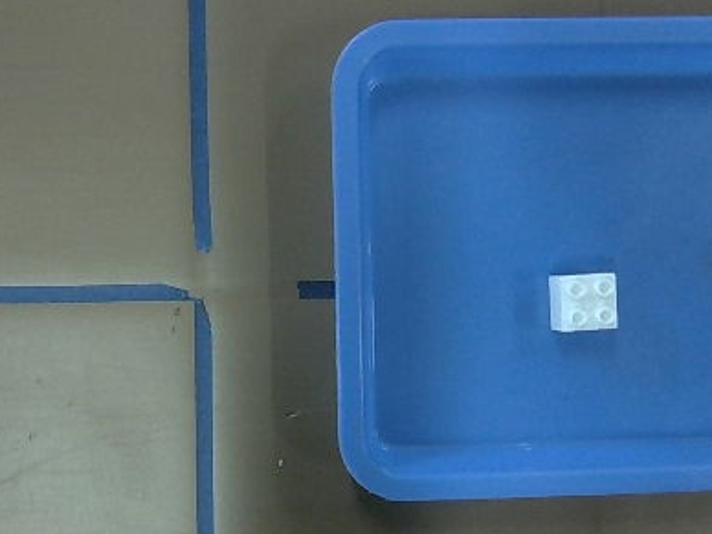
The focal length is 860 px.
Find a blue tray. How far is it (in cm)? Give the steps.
Position in the image: (668, 155)
Edges: (594, 19), (594, 492)
Size in pixels = 492 - 19 = 473 px
Actual size: about 25.7 cm
Distance from the camera = focal length * actual size / size in pixels = 860 * 25.7 / 473 = 46.7 cm
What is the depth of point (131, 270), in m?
0.490
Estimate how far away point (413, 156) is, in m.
0.486
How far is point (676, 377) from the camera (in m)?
0.510
